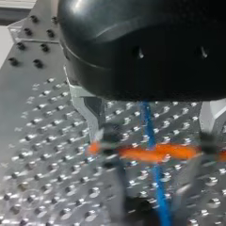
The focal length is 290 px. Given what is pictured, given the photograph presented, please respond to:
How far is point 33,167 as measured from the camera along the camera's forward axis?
0.26 meters

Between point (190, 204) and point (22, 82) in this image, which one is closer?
point (190, 204)

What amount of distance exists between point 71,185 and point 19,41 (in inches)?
8.61

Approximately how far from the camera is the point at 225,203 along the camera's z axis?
0.754 ft

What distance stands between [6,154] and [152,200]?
5.51 inches

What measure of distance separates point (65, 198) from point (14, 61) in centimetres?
18.7

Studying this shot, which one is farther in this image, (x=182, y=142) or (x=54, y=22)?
(x=54, y=22)

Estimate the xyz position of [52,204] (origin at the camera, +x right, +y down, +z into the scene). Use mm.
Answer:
(-50, 75, 237)

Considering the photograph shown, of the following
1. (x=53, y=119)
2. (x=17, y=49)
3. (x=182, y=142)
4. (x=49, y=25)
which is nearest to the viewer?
(x=182, y=142)

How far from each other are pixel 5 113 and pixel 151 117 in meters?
0.15

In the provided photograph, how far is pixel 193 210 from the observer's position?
8.96 inches

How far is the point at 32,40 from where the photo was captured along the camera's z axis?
0.38 meters

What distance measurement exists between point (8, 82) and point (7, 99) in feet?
0.09

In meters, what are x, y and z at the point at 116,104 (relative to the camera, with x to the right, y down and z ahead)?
(0.004, -0.010, 0.306)

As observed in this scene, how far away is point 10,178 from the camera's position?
0.25 metres

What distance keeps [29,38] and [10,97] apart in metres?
0.11

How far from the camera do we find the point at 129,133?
0.921 ft

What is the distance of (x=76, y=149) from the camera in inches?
10.67

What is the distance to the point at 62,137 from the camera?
280mm

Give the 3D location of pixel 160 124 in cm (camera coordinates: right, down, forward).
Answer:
(4.8, 1.2, 28.6)

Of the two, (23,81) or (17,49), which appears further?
(17,49)

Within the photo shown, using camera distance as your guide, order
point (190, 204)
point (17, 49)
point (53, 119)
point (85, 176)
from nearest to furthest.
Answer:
point (190, 204), point (85, 176), point (53, 119), point (17, 49)

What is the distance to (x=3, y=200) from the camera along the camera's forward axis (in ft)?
0.79
